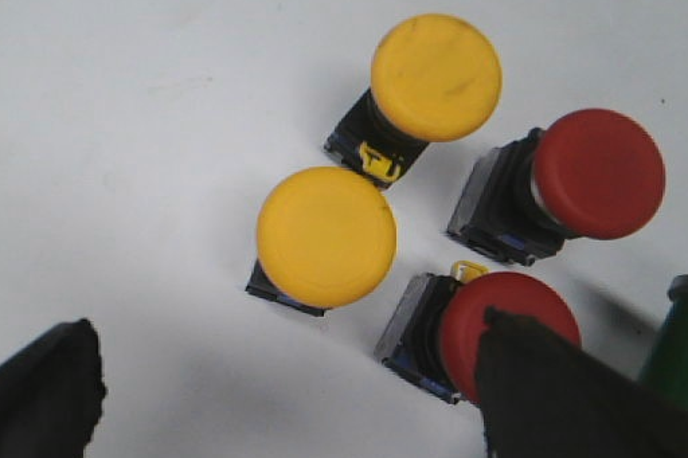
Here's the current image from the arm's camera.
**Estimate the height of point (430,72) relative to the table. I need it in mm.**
76mm.

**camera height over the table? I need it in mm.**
248mm.

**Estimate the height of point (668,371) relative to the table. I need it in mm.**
64mm.

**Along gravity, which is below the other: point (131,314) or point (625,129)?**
Point (131,314).

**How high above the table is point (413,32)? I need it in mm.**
75mm.

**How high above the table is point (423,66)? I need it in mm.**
76mm.

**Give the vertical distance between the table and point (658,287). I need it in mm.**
0mm.

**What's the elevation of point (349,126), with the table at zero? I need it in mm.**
34mm.

